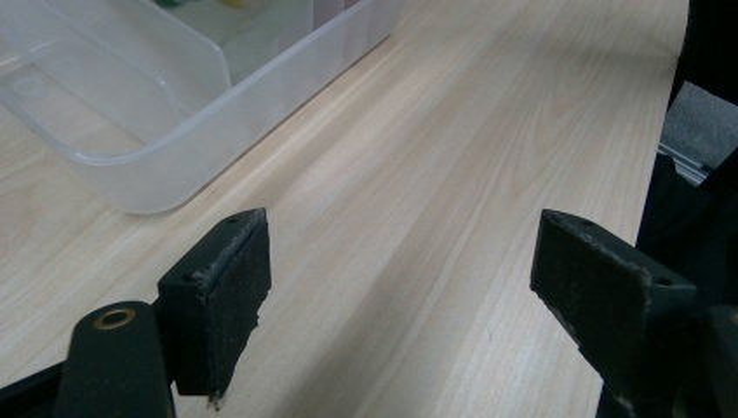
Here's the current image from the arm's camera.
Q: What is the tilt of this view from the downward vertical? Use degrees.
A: 32°.
